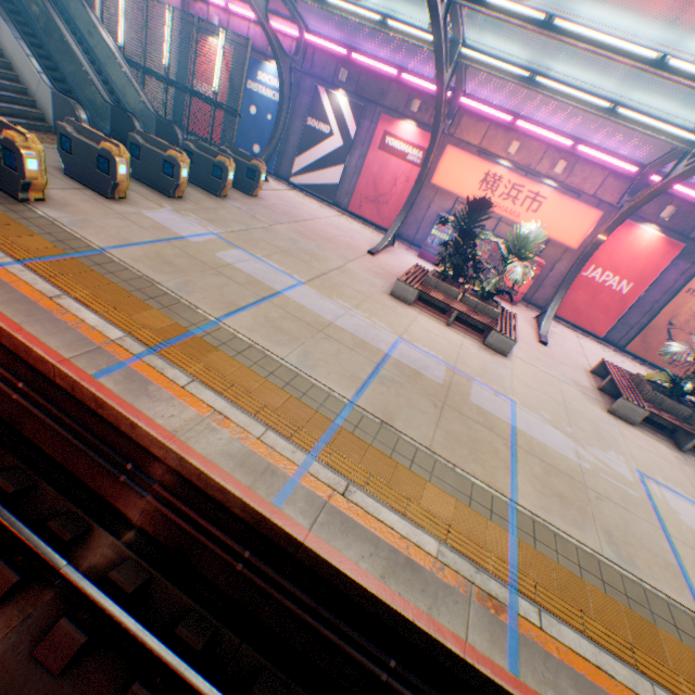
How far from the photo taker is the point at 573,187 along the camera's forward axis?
1364 cm

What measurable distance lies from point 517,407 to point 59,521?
8.41m

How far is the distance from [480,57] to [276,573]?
43.9ft

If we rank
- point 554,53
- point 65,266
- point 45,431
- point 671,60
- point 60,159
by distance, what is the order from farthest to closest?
1. point 554,53
2. point 60,159
3. point 671,60
4. point 65,266
5. point 45,431

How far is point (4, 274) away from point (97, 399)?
10.3 ft

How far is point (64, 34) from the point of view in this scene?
40.8 feet

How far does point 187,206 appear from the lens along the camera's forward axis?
1079 cm

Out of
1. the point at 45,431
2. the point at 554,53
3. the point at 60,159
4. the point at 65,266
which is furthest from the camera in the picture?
the point at 554,53

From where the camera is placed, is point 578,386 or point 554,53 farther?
point 554,53

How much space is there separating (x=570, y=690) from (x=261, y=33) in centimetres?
2280

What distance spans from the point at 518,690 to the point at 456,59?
14088 mm

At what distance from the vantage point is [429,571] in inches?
165

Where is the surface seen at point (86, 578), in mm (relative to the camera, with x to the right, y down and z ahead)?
(-2767, 2445, 3682)

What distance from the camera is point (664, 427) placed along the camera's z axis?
997 centimetres

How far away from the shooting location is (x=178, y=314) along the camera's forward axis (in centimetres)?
640

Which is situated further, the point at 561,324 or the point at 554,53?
the point at 554,53

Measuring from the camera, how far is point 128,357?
5.17 m

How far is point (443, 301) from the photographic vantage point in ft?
34.0

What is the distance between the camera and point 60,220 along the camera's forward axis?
7.47 meters

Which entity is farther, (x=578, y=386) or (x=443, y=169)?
(x=443, y=169)

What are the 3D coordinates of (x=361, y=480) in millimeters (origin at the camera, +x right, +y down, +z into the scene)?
(190, 1863, 4867)

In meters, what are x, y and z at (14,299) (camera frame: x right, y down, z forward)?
(-5.07, -0.74, 5.29)

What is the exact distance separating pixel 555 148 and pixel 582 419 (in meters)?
10.8
